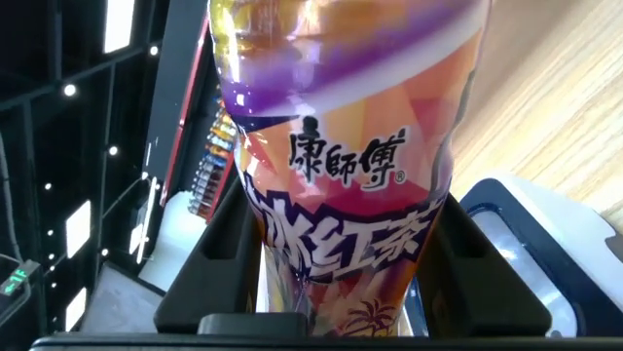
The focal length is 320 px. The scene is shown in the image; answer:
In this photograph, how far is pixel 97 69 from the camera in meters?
2.91

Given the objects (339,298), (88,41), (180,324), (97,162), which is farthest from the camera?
(97,162)

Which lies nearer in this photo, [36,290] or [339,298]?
[339,298]

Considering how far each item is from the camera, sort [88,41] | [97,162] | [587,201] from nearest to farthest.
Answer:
[587,201], [88,41], [97,162]

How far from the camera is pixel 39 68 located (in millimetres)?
2432

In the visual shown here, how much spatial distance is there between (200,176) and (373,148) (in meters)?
2.17

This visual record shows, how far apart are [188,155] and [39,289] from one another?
2482 millimetres

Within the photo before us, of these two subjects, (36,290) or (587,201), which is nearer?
(587,201)

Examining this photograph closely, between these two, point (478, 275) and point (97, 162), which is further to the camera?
point (97, 162)

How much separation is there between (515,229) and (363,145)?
125 millimetres

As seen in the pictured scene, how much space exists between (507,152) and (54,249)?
158.38 inches

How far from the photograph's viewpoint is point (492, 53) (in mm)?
348

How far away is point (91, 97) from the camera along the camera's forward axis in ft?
9.68

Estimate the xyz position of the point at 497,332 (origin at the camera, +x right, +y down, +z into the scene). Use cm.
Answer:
(3.9, 3.3, 6.5)

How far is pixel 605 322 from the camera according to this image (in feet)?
0.35

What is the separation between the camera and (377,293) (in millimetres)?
91

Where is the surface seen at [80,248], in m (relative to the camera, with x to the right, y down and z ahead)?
(-2.504, 0.814, 3.464)

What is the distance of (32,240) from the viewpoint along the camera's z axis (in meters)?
2.89

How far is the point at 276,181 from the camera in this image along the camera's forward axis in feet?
0.23

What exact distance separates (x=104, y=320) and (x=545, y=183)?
840 mm

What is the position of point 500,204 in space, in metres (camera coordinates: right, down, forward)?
(0.096, 0.015, 0.159)

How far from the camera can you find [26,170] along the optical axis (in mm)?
2620

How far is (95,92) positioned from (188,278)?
3.60 metres
